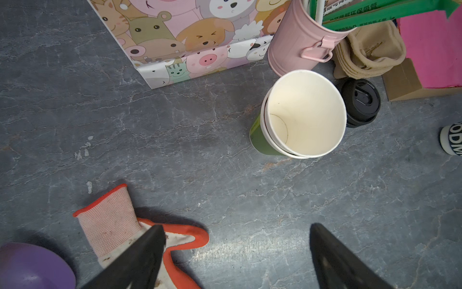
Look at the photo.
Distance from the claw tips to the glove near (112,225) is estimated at 21.2 cm.
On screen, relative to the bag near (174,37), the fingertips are lower.
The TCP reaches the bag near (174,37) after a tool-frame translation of 6.5 cm to the left, 10.4 cm up and 14.9 cm forward.
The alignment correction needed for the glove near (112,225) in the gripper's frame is 16.3 cm to the left and 10.4 cm down.
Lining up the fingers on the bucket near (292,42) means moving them 8.9 cm to the right and 10.3 cm up.
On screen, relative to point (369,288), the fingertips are higher.
